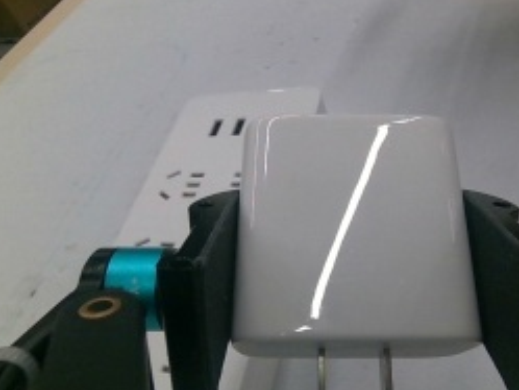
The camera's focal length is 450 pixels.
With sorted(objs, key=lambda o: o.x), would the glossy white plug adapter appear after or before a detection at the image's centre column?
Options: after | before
after
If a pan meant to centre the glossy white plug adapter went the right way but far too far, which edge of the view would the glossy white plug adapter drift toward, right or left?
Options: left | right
left
